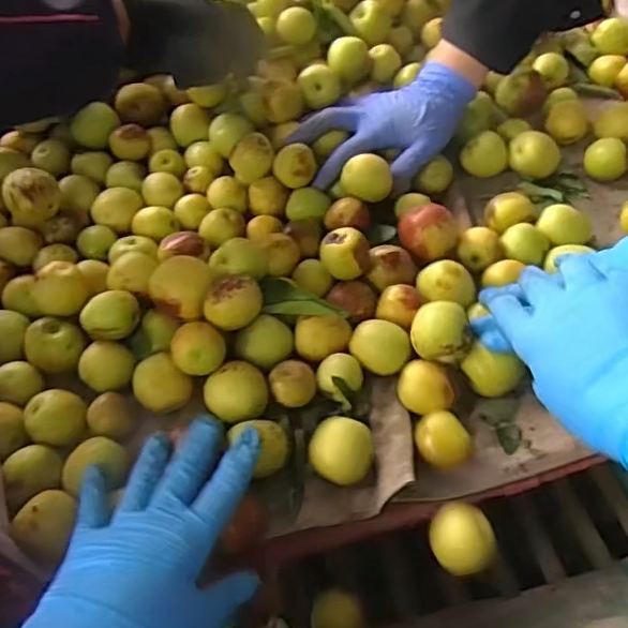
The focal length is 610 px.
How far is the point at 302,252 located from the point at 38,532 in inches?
10.03

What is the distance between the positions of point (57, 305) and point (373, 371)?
220mm

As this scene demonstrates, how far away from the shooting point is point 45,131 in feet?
1.85

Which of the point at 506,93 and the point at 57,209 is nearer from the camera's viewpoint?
the point at 57,209

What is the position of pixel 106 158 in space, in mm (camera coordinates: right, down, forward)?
(-187, -141, 550)

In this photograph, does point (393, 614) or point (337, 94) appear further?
point (337, 94)

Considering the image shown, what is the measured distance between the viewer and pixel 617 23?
60.9 cm

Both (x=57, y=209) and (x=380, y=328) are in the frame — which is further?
(x=57, y=209)

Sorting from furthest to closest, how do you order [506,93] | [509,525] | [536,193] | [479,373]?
1. [506,93]
2. [536,193]
3. [509,525]
4. [479,373]

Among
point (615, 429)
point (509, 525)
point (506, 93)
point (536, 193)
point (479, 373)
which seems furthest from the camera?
point (506, 93)

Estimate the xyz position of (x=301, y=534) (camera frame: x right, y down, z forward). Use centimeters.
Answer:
(-0.7, 12.9, 35.5)

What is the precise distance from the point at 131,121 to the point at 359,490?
37.7cm

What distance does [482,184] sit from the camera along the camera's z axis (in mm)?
530

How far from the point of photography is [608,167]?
52.1 centimetres

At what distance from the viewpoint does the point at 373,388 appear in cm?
41.0

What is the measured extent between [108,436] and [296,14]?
401 millimetres

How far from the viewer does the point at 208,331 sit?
15.38 inches

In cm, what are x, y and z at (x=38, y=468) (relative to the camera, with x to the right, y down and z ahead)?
(-16.2, 9.1, 35.7)

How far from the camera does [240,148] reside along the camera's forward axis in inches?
19.47

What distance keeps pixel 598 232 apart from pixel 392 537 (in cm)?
30.1

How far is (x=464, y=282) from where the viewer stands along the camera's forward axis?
0.43 metres

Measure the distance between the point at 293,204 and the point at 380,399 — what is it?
18.7 cm

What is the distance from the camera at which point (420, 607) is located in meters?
0.42
